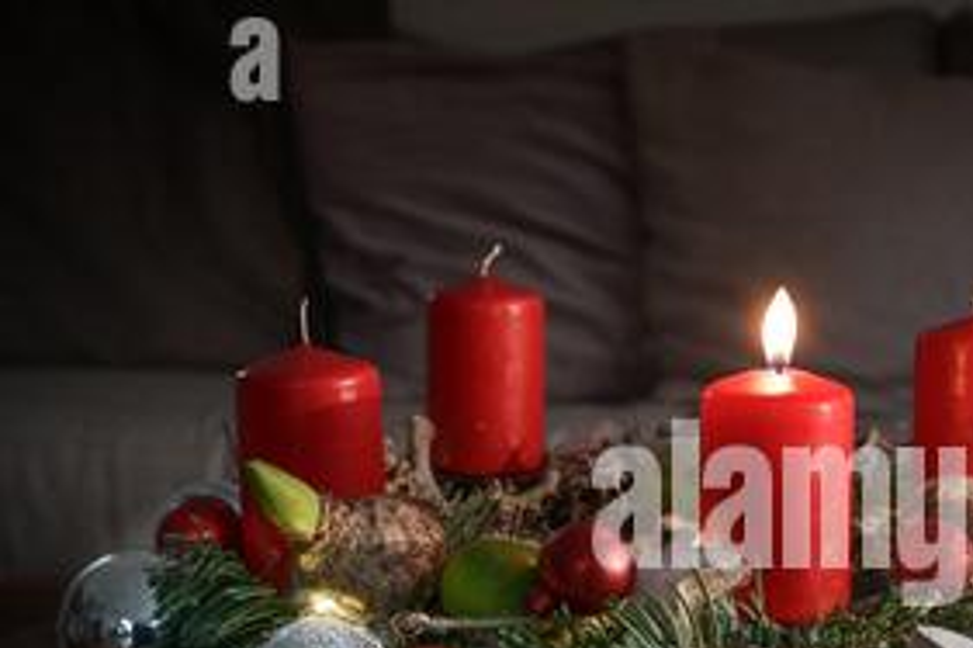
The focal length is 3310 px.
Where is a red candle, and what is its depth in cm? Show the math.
Position in the image: (791, 483)
Edges: (780, 289), (808, 622)
Apparent size = √((808 − 780)² + (622 − 289)²) = 334 px
True size ≈ 14.4 cm
Depth = focal length × true size ÷ apparent size = 3310 × 14.4 ÷ 334 = 142.7 cm
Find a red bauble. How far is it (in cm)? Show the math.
Position in the image: (583, 570)
Edges: (531, 601), (628, 545)
Apparent size = √((628 − 531)² + (601 − 545)²) = 112 px
True size ≈ 4.7 cm
Depth = focal length × true size ÷ apparent size = 3310 × 4.7 ÷ 112 = 138.9 cm
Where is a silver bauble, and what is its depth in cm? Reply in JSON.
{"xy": [109, 618], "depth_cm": 149.5}
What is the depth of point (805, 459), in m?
1.413
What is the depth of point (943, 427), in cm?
154.5
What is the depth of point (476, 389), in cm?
163.5
